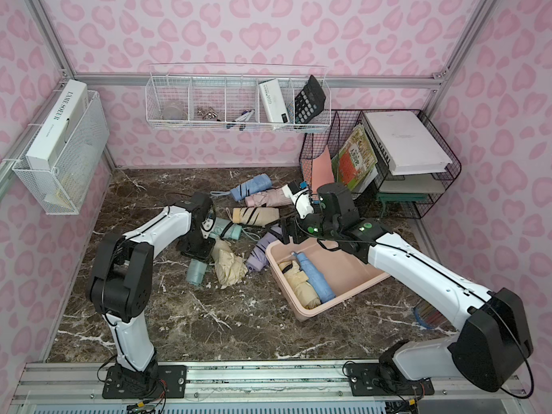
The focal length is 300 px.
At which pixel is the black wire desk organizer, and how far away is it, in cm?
(402, 157), 91.5 cm
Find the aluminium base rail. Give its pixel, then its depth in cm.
(321, 383), 75.2 cm
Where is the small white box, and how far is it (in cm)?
(273, 96), 92.9 cm
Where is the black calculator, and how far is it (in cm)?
(308, 102), 93.5 cm
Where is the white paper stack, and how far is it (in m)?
(408, 147), 0.950 m
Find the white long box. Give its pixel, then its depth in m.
(43, 153), 0.664 m
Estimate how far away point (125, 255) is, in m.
0.543
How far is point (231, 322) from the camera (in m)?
0.844
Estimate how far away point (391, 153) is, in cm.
92.6
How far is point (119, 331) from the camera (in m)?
0.551
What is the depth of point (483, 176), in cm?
85.6
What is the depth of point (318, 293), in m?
0.837
